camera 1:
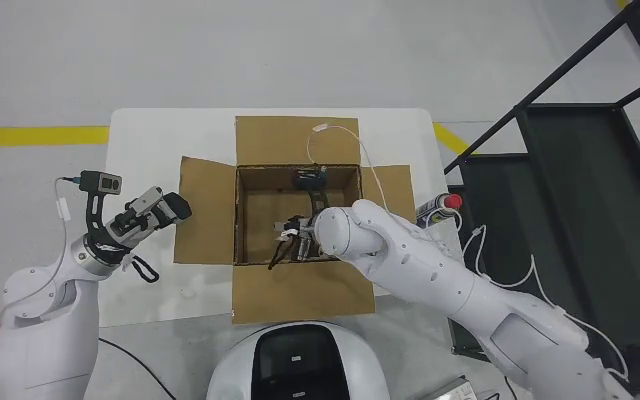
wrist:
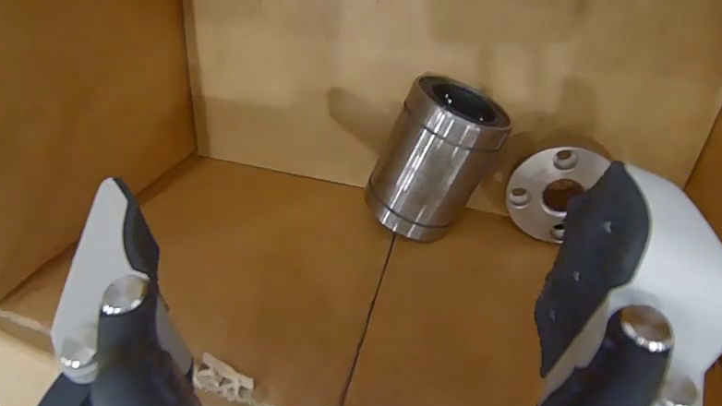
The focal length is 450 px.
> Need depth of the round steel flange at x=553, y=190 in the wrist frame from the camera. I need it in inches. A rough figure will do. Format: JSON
{"value_in": 9}
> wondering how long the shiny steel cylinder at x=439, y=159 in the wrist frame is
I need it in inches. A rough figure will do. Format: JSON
{"value_in": 3}
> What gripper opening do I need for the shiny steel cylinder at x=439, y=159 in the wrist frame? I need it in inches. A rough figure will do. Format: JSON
{"value_in": 2}
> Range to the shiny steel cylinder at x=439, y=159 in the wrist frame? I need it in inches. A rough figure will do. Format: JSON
{"value_in": 8}
